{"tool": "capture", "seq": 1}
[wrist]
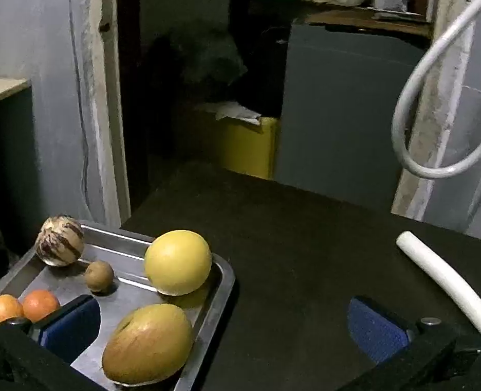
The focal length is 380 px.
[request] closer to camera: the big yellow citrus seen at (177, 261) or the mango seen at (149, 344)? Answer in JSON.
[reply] {"value": "mango"}
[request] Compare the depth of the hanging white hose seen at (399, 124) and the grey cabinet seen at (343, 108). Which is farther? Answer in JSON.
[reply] {"value": "grey cabinet"}
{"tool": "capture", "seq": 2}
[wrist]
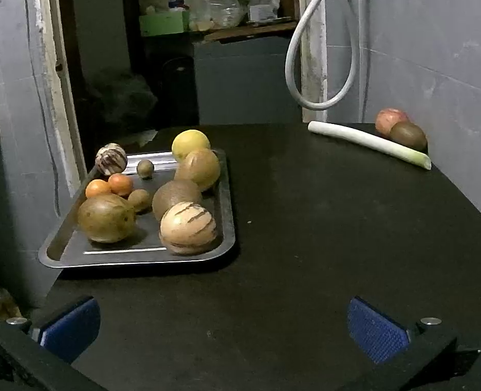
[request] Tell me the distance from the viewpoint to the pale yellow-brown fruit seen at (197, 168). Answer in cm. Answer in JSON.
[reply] {"value_cm": 48.6}
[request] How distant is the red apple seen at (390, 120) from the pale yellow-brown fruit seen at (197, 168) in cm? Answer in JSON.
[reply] {"value_cm": 37.4}
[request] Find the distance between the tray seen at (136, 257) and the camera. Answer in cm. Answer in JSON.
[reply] {"value_cm": 37.0}
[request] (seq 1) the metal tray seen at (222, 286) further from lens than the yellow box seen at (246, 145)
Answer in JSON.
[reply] {"value": false}
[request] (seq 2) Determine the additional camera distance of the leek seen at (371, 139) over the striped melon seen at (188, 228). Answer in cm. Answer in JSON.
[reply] {"value_cm": 26.5}
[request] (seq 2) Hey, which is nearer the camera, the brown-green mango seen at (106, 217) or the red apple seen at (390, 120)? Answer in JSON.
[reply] {"value": "brown-green mango"}
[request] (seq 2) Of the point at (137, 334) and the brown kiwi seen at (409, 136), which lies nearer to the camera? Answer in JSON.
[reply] {"value": "point at (137, 334)"}
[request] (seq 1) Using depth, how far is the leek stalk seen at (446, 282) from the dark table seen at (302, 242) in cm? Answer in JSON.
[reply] {"value_cm": 16.5}
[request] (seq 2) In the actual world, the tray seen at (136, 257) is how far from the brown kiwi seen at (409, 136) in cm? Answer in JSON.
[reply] {"value_cm": 46.5}
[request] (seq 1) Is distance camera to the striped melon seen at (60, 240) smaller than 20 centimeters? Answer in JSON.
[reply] {"value": false}
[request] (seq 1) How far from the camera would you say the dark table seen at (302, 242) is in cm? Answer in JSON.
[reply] {"value_cm": 42.4}
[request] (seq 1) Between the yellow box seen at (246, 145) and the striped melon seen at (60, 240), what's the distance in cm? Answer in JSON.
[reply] {"value_cm": 146.4}
